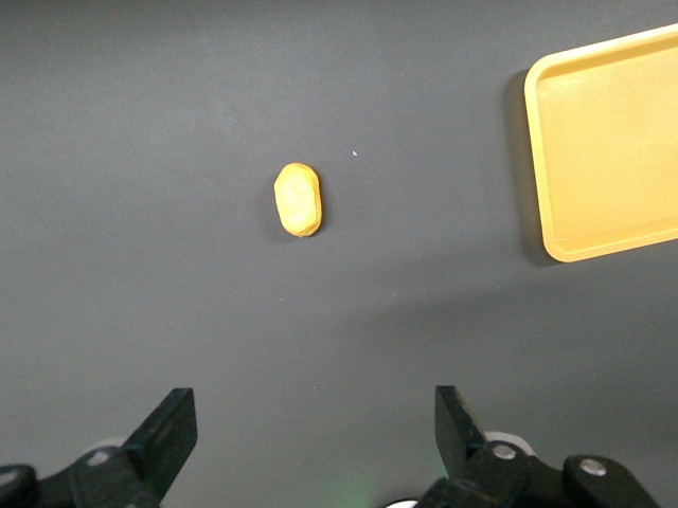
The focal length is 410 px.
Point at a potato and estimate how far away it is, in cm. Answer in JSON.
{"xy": [298, 199], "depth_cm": 50.4}
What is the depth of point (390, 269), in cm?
57.5
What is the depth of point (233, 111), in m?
0.53
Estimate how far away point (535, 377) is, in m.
0.61
